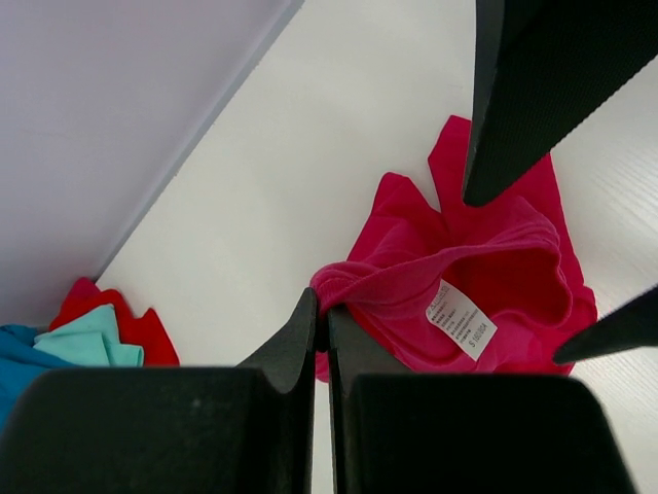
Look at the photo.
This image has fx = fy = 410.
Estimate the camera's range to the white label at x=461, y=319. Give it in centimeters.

19.1 cm.

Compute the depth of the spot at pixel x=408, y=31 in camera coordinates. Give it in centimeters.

46.0 cm.

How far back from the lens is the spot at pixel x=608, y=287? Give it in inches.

14.3 in.

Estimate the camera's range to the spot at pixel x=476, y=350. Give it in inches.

7.4 in.

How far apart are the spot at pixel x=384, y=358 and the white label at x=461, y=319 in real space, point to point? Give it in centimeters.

11.8 cm.

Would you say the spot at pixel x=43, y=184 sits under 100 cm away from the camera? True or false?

True.

